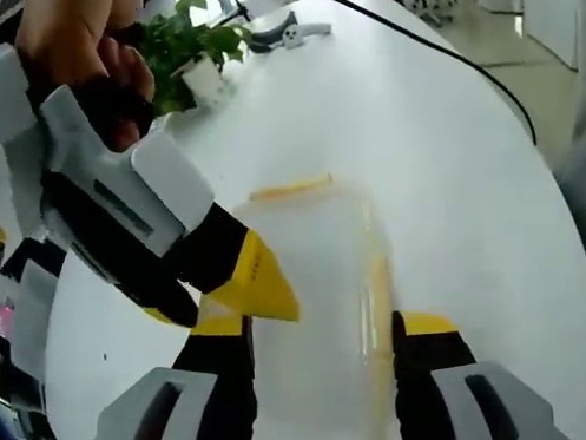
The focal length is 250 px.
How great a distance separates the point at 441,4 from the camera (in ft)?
5.98

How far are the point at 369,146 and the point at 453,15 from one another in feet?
11.42

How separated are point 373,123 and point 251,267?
0.825ft

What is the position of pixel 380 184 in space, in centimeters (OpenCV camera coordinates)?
(8.3, -3.3, 22.6)

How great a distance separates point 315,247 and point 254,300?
135 mm

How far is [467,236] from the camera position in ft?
0.54

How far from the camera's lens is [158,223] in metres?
0.07

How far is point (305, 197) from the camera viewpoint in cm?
25.9

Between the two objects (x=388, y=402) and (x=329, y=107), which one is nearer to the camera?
(x=388, y=402)

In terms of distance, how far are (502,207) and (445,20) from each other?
3.32 m

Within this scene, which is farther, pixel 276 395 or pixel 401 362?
pixel 276 395

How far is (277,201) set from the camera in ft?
0.90

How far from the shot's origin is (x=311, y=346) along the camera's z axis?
0.18m

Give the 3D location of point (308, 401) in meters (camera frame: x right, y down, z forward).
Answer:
(0.007, 0.140, 0.156)

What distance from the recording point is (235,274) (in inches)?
3.42

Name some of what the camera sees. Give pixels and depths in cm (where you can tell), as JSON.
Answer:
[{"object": "yellow latch", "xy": [289, 189], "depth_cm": 27.4}, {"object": "white table", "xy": [433, 150], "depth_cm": 21.7}, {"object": "clear plastic food container", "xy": [315, 304]}, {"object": "black cable", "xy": [432, 45]}, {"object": "potted plant", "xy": [180, 43], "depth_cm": 38.4}]

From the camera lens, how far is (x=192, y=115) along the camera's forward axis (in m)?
0.57

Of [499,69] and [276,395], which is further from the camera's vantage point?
[499,69]
